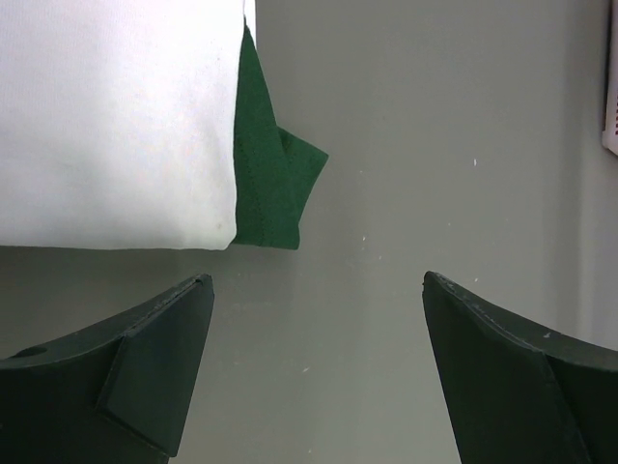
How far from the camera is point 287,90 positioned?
0.218m

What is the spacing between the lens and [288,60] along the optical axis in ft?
0.716

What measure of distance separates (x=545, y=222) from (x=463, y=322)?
0.391m

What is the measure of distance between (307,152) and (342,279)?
0.278 feet

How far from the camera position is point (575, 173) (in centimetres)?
48.1

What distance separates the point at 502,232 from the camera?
0.369 m

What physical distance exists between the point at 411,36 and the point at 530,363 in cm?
27.7

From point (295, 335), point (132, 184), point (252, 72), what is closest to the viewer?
point (132, 184)

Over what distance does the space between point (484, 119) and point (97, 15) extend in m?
0.320

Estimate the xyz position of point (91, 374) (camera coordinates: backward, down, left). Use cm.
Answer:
(-7.1, 2.7, 4.3)

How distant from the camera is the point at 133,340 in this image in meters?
0.087

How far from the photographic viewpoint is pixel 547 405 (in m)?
0.068

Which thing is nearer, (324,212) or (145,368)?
(145,368)

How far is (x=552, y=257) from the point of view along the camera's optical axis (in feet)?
1.446

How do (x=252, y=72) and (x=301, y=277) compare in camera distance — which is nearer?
(x=252, y=72)

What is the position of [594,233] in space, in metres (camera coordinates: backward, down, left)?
(-0.526, 0.001, -0.395)

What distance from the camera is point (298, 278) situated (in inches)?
8.82
